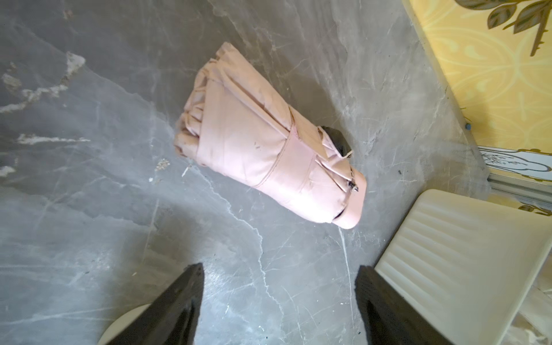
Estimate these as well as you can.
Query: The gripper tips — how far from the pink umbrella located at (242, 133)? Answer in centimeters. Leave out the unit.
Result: 7.4
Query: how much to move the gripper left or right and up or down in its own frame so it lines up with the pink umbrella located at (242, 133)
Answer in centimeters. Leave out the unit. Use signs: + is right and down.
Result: (-2.1, -5.4)
